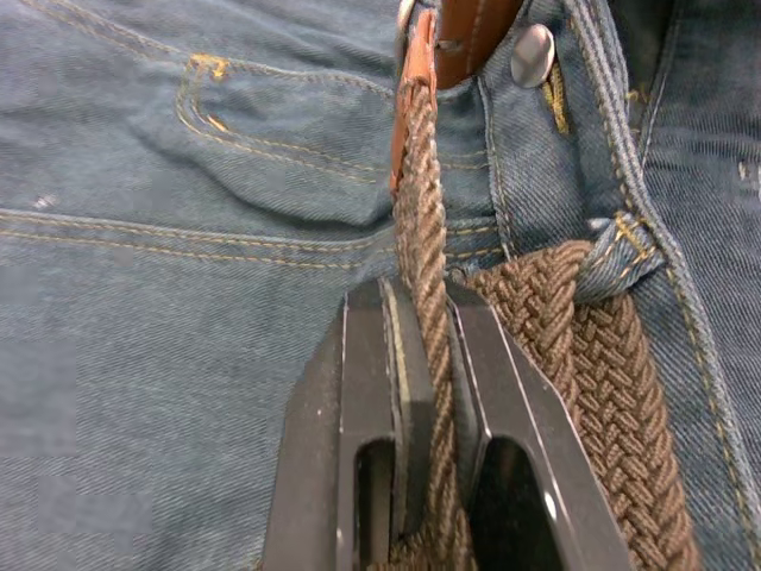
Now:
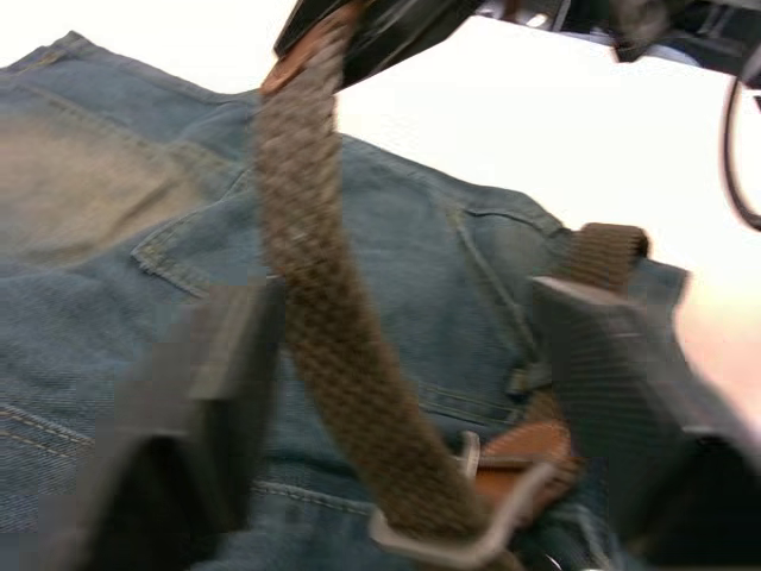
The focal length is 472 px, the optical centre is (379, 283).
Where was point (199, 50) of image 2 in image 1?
out of view
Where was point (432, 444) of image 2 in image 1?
on the gripper
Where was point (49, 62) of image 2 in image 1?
out of view
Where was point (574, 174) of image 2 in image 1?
out of view
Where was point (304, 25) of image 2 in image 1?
moved
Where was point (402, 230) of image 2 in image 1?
out of view
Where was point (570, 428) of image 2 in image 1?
on the gripper
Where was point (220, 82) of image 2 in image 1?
out of view
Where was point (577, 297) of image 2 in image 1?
on the gripper
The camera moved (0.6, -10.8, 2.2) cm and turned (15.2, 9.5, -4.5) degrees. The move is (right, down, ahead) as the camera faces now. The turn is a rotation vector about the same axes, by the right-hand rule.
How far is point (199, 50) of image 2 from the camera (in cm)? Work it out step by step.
In image 1: out of view, so can't triangulate
Depth ≈ 44.0 cm
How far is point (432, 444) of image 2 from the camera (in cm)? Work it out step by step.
In image 1: it moves with the camera, so can't triangulate
Depth ≈ 10.2 cm
